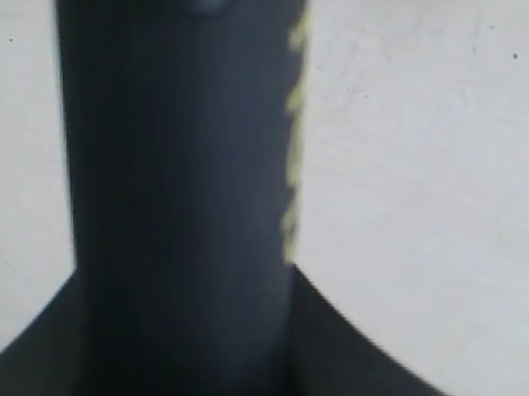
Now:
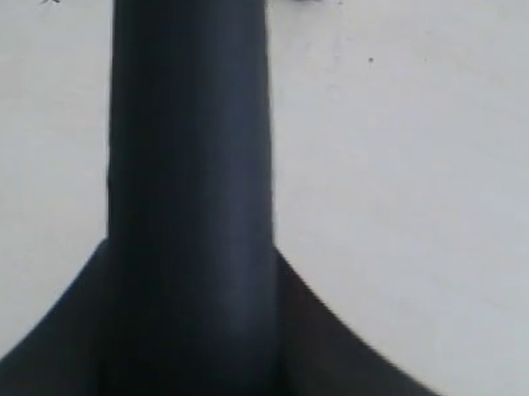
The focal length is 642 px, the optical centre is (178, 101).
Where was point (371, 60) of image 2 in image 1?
[515, 54]
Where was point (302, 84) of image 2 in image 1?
[426, 75]
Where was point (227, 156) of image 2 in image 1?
moved
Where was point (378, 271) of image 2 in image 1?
[491, 313]
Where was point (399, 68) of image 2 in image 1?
out of view
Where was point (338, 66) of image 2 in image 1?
[473, 59]
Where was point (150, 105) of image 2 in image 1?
moved
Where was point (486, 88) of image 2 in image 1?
out of view
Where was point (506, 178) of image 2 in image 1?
out of view
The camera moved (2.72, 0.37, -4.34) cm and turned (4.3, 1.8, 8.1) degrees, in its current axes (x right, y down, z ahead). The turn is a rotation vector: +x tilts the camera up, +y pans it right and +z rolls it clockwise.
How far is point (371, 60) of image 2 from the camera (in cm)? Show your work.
Match in image 1: (515, 54)
Lens distortion: small
Corrected for the turn = (515, 54) rotated by (-4.3, -1.8, -8.1) degrees = (482, 58)
Disparity in x = 482 - 371 = 111 px
Pixels from centre = 482 - 178 = 304 px
Depth = (focal length * move right - pixels from centre * move ahead) / disparity = (642 * 2.72 - 304 * (-4.34)) / 111 = (1746.24 - (-1319.36)) / 111 = 3065.6 / 111 = 27.6 cm
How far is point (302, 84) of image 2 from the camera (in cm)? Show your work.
Match in image 1: (426, 75)
Lens distortion: small
Corrected for the turn = (426, 75) rotated by (-4.3, -1.8, -8.1) degrees = (400, 90)
Disparity in x = 400 - 302 = 98 px
Pixels from centre = 400 - 178 = 222 px
Depth = (focal length * move right - pixels from centre * move ahead) / disparity = (642 * 2.72 - 222 * (-4.34)) / 98 = (1746.24 - (-963.48)) / 98 = 2709.72 / 98 = 27.7 cm
